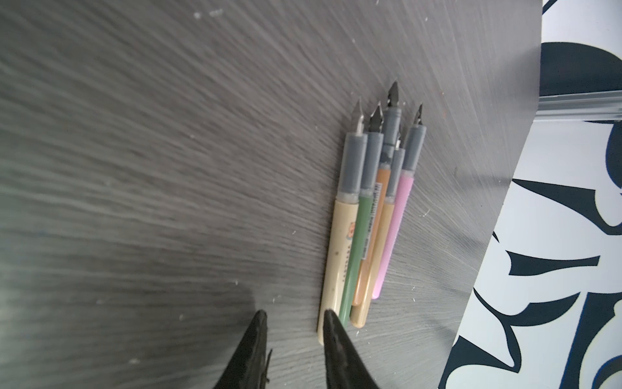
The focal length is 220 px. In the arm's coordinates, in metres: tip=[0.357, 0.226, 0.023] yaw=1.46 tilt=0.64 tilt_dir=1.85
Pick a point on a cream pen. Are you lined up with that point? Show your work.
Cream pen: pixel (336, 252)
Spot straight below the gripper: (295, 321)
Gap right in the image ≈ 0.031 m
Gap up in the image ≈ 0.018 m
Image right, in the arm's axes = (cos(yaw), sin(yaw)) = (cos(1.46), sin(1.46)) = (0.111, 0.994)
Image up, in the arm's axes = (-sin(yaw), cos(yaw)) = (-0.994, 0.111)
Move = gap right × image right + gap up × image up = 0.031 × (0.111, 0.994) + 0.018 × (-0.994, 0.111) = (-0.014, 0.033) m
New position = tip + move = (0.357, 0.226) + (-0.014, 0.033) = (0.343, 0.259) m
Length of the move = √((-0.014)² + 0.033²) = 0.036 m
Lined up (within 0.02 m)? 0.036 ≥ 0.02, so no
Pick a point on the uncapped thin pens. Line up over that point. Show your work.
Uncapped thin pens: pixel (370, 216)
Spot straight below the gripper: (295, 321)
Gap right in the image ≈ 0.053 m
Gap up in the image ≈ 0.033 m
Image right, in the arm's axes = (cos(yaw), sin(yaw)) = (cos(1.46), sin(1.46)) = (0.111, 0.994)
Image up, in the arm's axes = (-sin(yaw), cos(yaw)) = (-0.994, 0.111)
Move = gap right × image right + gap up × image up = 0.053 × (0.111, 0.994) + 0.033 × (-0.994, 0.111) = (-0.027, 0.056) m
New position = tip + move = (0.357, 0.226) + (-0.027, 0.056) = (0.330, 0.282) m
Length of the move = √((-0.027)² + 0.056²) = 0.062 m
Lined up before the move (within 0.02 m)? 0.062 ≥ 0.02, so no
